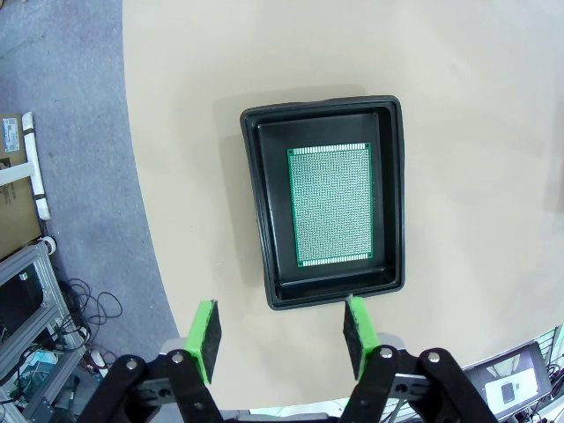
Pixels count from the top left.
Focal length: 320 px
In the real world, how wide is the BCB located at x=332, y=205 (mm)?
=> Roughly 78 mm.
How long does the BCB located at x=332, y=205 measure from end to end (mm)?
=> Roughly 117 mm.
